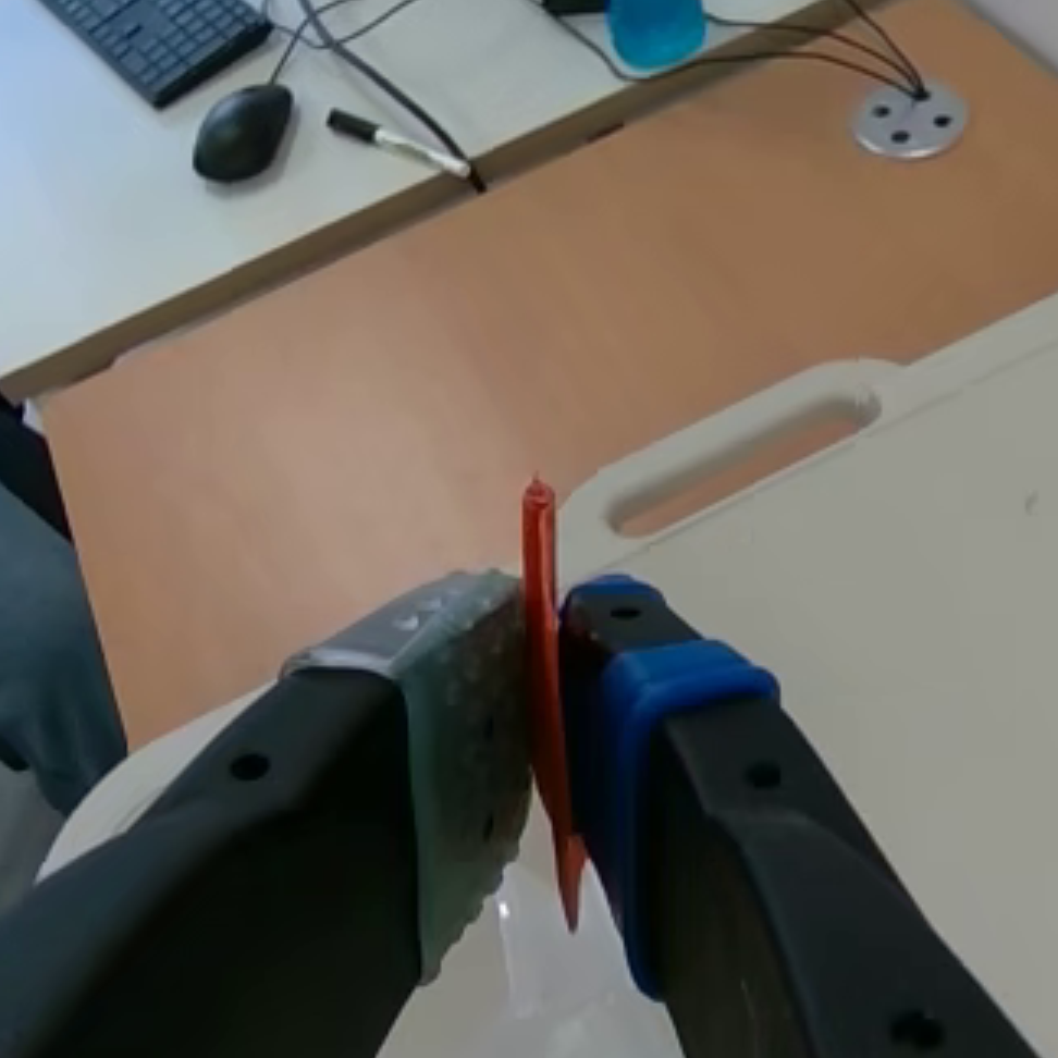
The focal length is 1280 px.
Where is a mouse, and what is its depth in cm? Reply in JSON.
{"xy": [240, 142], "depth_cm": 92.0}
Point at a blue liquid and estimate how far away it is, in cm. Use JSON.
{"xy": [654, 14], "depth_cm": 90.4}
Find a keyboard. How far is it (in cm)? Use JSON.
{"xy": [168, 27], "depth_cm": 103.4}
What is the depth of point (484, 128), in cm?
90.8
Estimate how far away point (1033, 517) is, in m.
0.407
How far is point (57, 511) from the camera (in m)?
1.127
